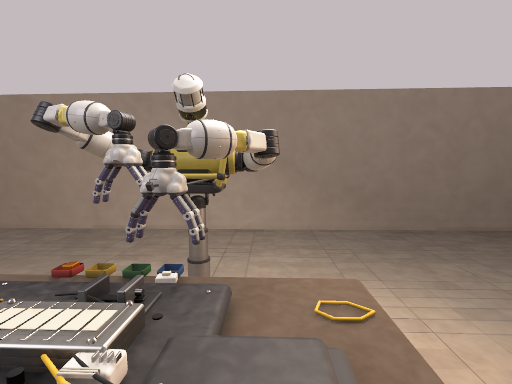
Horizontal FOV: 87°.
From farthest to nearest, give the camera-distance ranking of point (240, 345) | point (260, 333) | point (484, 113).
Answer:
point (484, 113) → point (260, 333) → point (240, 345)

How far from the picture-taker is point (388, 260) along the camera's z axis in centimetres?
346.1

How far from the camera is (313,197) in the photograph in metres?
5.131

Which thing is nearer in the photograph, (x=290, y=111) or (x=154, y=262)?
(x=154, y=262)

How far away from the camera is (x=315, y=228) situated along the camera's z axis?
204.02 inches

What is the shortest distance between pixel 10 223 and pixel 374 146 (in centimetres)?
726.0

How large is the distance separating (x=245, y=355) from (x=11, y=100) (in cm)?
694.5

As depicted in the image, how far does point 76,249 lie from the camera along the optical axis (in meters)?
3.979

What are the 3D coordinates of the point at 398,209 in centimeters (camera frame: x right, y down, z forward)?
(267.2, 32.8, 508.6)

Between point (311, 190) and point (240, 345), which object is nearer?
point (240, 345)

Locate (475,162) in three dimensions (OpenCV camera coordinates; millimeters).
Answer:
(4009, -539, 4953)

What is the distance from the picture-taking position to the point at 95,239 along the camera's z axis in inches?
178.52

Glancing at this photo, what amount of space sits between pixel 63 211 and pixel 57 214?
0.460 ft

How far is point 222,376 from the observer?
44.4 centimetres

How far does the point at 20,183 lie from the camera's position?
534.4 cm

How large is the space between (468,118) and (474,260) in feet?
9.283

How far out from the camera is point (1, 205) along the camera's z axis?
5400mm

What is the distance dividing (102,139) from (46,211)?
5.148 metres

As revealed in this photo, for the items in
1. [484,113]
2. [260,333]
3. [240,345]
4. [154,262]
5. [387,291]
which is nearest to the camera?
[240,345]

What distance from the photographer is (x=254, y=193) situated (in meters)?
5.171

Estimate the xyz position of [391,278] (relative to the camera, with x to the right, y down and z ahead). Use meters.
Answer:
(1.449, 0.925, 2.901)

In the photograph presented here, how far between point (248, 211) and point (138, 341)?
4.665 m

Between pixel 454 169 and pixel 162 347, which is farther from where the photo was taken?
pixel 454 169
